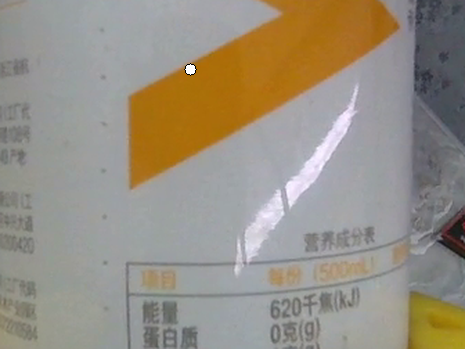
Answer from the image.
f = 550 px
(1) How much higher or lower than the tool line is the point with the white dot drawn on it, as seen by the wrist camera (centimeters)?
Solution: 5.2 up
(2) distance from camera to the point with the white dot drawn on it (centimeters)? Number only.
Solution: 5.7
